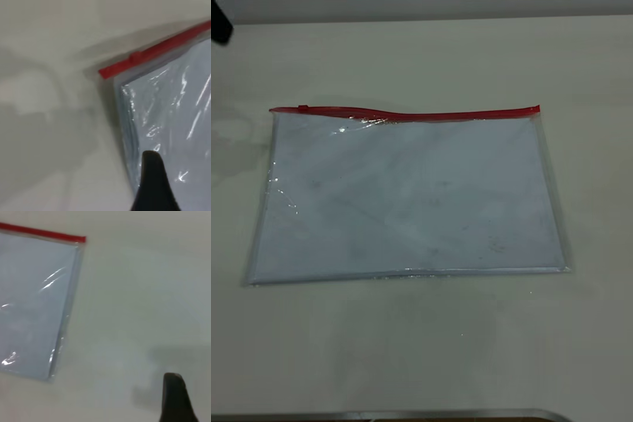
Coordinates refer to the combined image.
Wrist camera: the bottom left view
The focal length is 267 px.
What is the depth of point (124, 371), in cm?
41.3
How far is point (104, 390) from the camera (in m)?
0.409
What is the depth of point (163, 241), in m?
0.444
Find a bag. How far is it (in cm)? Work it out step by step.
Location: (26, 303)
Endpoints: (9, 372), (34, 228)
Apparent span = √((34 - 9)² + (372 - 228)²) = 146 px
True span ≈ 24.1 cm
Distance from the camera = focal length · true span / apparent span = 267 · 24.1 / 146 = 44.1 cm
